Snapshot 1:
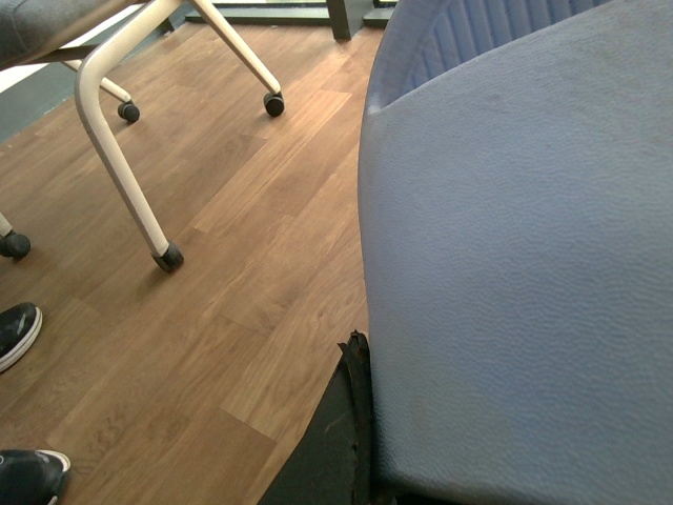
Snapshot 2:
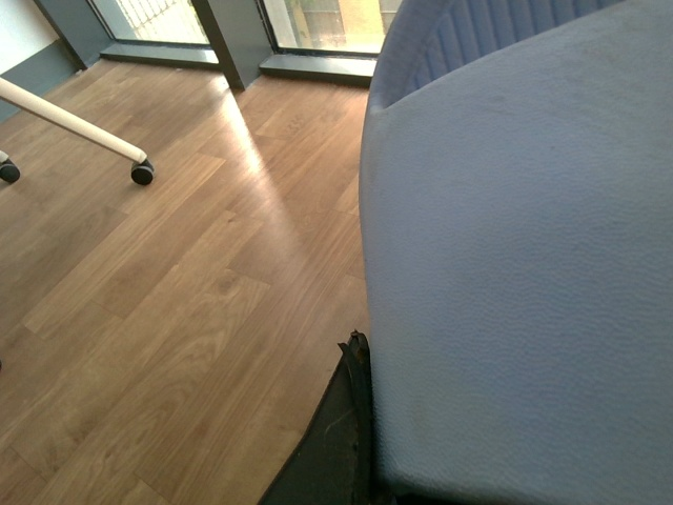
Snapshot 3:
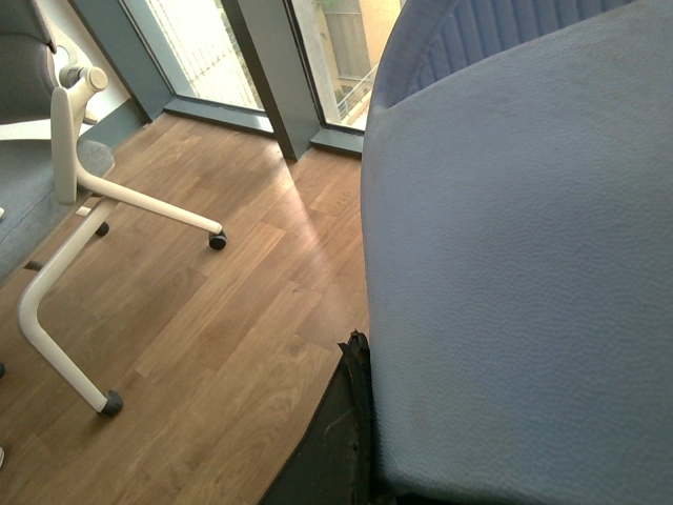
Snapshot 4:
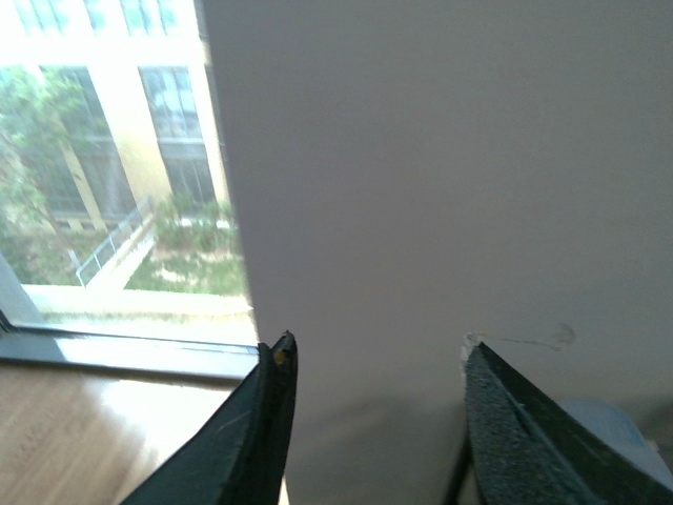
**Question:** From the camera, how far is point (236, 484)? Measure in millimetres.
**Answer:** About 59 mm from the camera.

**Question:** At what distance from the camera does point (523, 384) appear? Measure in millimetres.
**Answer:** Depth: 78 mm.

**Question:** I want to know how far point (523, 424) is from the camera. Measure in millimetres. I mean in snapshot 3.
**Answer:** About 62 mm from the camera.

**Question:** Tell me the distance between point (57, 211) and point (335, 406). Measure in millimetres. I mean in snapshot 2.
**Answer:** I'd say 1186 mm.

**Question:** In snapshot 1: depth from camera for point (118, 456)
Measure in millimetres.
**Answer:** Roughly 586 mm.

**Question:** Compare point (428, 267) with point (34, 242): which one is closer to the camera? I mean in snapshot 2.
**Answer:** Looks like point (428, 267).

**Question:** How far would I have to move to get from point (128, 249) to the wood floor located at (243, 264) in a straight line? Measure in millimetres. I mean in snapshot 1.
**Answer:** They're about 277 mm apart.

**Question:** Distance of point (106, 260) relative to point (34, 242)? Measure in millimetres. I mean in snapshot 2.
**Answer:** I get 240 mm.

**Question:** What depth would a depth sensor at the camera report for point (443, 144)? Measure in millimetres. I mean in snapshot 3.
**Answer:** Depth: 74 mm.

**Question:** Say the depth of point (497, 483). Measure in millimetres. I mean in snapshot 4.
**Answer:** The depth is 78 mm.

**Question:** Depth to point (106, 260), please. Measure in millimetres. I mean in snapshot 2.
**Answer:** That's 877 mm.

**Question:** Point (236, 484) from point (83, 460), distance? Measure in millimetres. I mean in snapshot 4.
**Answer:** Roughly 1027 mm.

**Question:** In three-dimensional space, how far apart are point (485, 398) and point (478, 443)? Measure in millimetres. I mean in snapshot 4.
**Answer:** About 10 mm, straight-line.

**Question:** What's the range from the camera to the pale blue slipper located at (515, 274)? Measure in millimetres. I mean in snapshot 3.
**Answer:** I'd estimate 65 mm.

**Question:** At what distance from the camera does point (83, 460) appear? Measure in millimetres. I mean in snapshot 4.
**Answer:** Approximately 862 mm.

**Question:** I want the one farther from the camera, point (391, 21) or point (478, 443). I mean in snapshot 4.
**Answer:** point (391, 21)

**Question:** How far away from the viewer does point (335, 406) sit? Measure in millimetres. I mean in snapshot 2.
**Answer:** 64 mm, roughly.

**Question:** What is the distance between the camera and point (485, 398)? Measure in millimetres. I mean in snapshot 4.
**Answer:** 85 mm or so.

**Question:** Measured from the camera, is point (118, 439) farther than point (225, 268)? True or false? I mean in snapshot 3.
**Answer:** False

